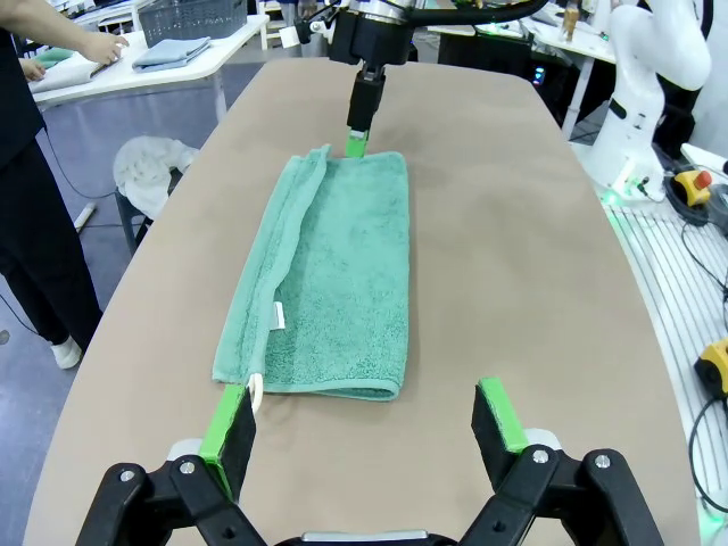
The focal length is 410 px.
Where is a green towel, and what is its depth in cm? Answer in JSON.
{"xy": [330, 253], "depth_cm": 43.6}
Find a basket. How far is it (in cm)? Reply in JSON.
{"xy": [178, 19], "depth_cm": 96.5}
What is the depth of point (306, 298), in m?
0.396
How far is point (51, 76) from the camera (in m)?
0.922
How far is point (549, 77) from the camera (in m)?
2.116
